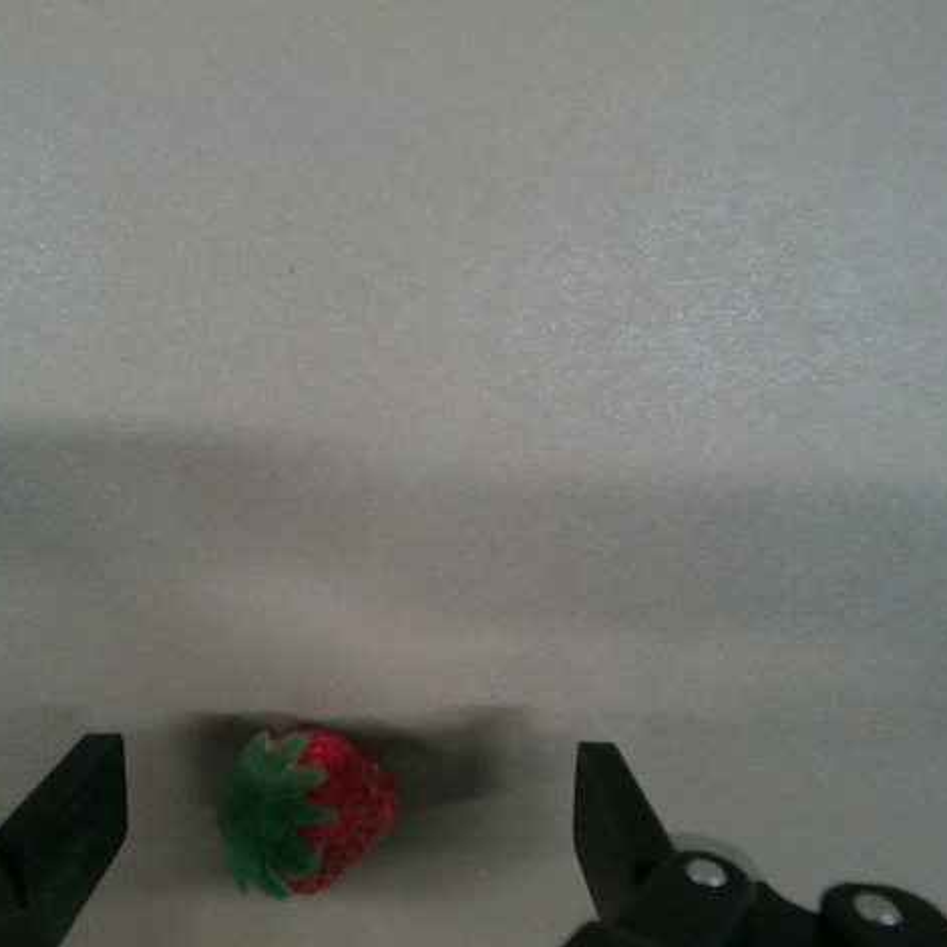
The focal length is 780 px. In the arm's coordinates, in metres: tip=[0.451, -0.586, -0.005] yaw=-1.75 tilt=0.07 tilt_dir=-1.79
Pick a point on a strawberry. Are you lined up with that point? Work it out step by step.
Strawberry: pixel (306, 803)
Where the gripper would land: (351, 785)
Error right in the image ≈ -0.009 m
Error up in the image ≈ 0.003 m
Image right, in the arm's axes = (cos(yaw), sin(yaw)) = (cos(-1.75), sin(-1.75)) = (-0.178, -0.984)
Image up, in the arm's axes = (-sin(yaw), cos(yaw)) = (0.984, -0.178)
Move = error right · image right + error up · image up = -0.009 · (-0.178, -0.984) + 0.003 · (0.984, -0.178) = (0.005, 0.008) m
New position = tip + move = (0.451, -0.586) + (0.005, 0.008) = (0.456, -0.578) m
Distance to move = √(0.005² + 0.008²) = 0.009 m
Lined up (within 0.02 m)? 0.009 < 0.02, so yes
